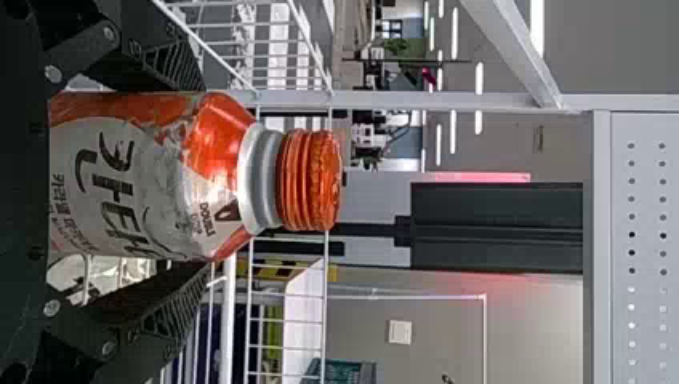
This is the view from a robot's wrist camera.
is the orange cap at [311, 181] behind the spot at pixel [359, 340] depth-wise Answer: no
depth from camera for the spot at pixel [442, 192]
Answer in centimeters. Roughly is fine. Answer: 129
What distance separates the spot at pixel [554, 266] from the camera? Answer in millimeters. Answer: 1217
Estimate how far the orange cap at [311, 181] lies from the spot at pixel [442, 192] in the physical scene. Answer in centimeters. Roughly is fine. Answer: 123
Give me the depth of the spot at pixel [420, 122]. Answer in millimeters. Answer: 7626
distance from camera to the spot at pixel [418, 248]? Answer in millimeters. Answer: 1288
